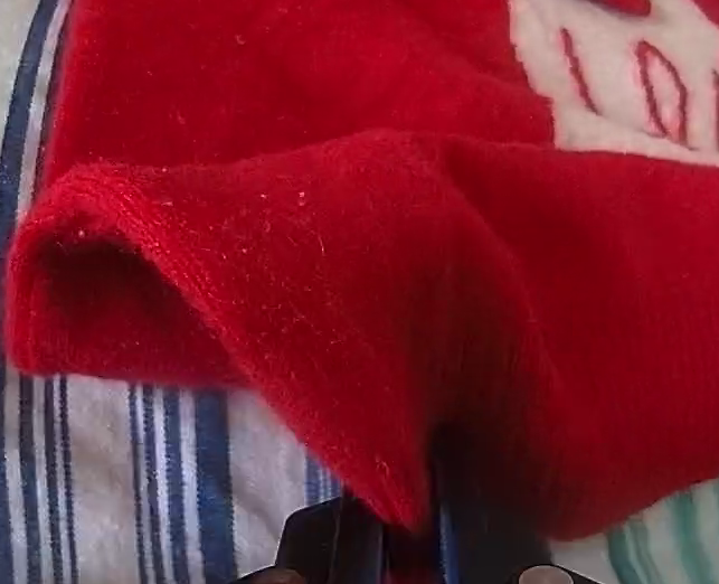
> How far into the scene is pixel (523, 212), counting from the camera? (Unit: m)
0.129
> From where this photo was taken, how far away is pixel (266, 411)? (Unit: m)
0.118
> How far is pixel (217, 472) from where the picture was taken? (Unit: m)
0.111
> camera to pixel (367, 161) distance pls
(Unit: m)
0.110
> For my depth test, please say which of pixel (698, 311) and pixel (371, 471) is the farther object.
pixel (698, 311)
> How far away from the viewer does pixel (6, 418) sit? (Unit: m)
0.102
